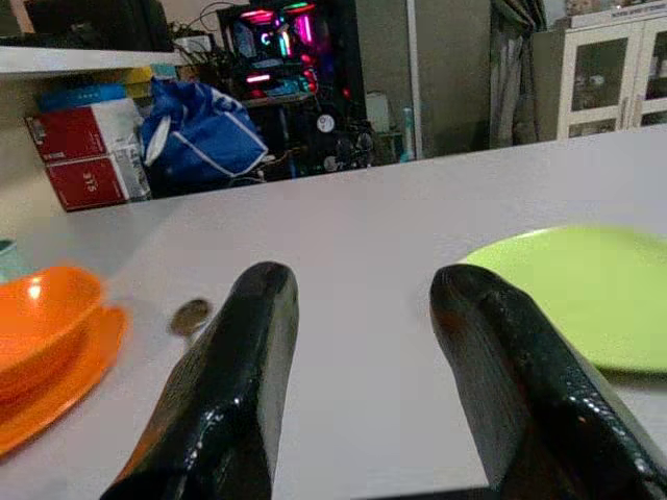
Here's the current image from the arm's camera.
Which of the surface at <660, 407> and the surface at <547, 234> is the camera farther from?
surface at <547, 234>
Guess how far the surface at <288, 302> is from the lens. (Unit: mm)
89
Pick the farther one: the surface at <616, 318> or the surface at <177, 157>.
surface at <177, 157>
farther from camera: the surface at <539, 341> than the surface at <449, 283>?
nope
